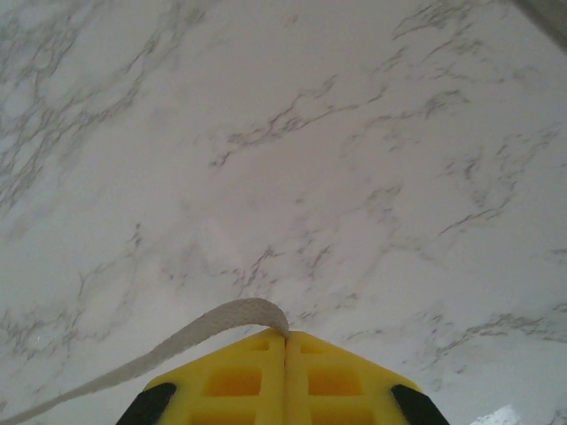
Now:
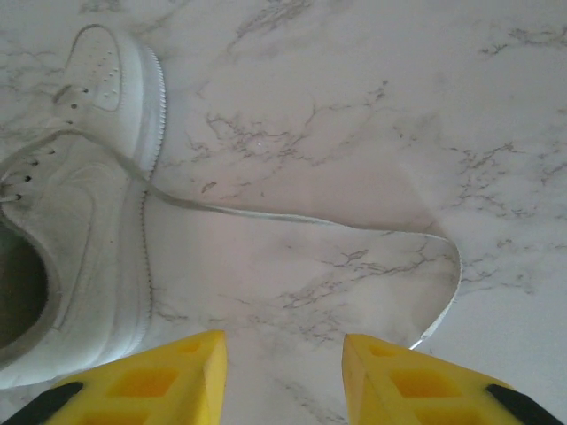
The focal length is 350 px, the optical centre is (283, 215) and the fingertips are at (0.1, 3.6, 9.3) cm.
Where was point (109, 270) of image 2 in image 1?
out of view
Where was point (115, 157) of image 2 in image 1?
out of view
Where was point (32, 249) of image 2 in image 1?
out of view
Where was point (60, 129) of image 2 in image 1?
out of view
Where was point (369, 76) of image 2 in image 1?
[123, 224]
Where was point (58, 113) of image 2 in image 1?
out of view
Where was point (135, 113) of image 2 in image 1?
out of view
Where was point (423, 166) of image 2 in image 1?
[202, 301]
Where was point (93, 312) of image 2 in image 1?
out of view
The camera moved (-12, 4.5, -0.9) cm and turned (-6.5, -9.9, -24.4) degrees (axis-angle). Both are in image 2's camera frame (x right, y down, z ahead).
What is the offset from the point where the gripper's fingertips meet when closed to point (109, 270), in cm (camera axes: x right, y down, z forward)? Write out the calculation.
Match in image 1: out of view, so can't triangulate
Depth by eye ≈ 25.0 cm
Right of the camera = (x − centre x) × depth / focal length = (109 − 283) × 25.0 / 350 = -12.4 cm
Down from the camera = (y − centre y) × depth / focal length = (270 − 215) × 25.0 / 350 = 3.9 cm
Offset = (right, down, depth) − fingertips = (-12.4, 3.9, 25.0) − (0.1, 3.6, 9.3) = (-12.5, 0.3, 15.7) cm
Would closing now pinch that exact spot? no
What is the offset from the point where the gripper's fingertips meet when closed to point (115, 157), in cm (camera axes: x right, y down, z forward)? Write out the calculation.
Match in image 1: out of view, so can't triangulate
Depth by eye ≈ 26.0 cm
Right of the camera ≈ -12.6 cm
Down from the camera ≈ -4.4 cm
Offset = (right, down, depth) − fingertips = (-12.6, -4.4, 26.0) − (0.1, 3.6, 9.3) = (-12.7, -8.0, 16.7) cm
Would closing now pinch that exact spot? no
